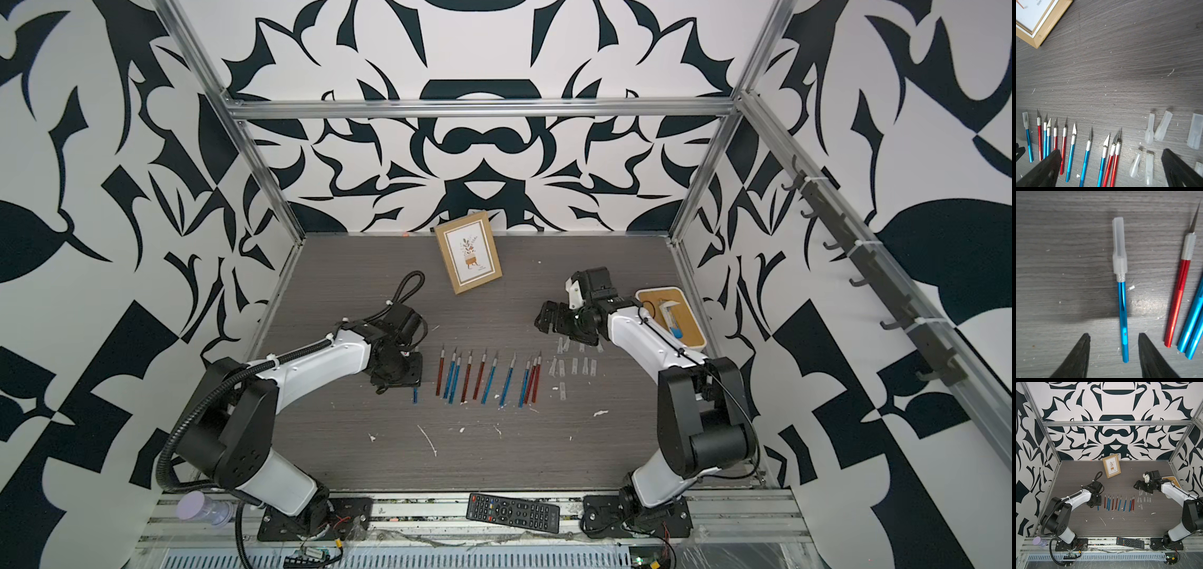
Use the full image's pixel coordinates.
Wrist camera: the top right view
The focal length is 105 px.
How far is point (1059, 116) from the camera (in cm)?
26.3
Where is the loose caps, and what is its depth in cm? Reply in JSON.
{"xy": [1195, 131], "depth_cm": 13.3}
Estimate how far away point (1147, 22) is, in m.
0.157
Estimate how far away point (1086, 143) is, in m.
0.228
